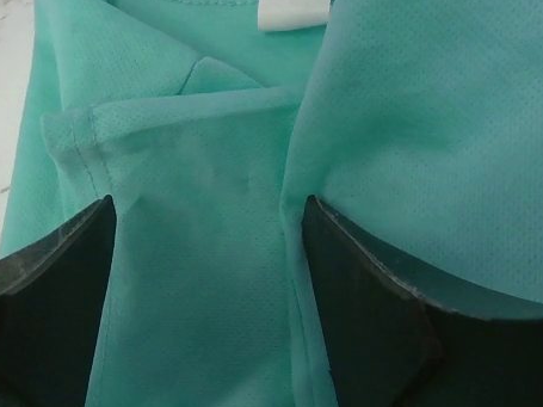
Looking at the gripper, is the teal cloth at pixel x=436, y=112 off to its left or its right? right
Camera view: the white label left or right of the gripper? right
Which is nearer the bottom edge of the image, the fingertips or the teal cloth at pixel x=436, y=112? the fingertips
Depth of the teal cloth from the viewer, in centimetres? 12.7 centimeters
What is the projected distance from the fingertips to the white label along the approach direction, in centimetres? 5.4 centimeters
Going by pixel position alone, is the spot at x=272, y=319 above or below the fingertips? below
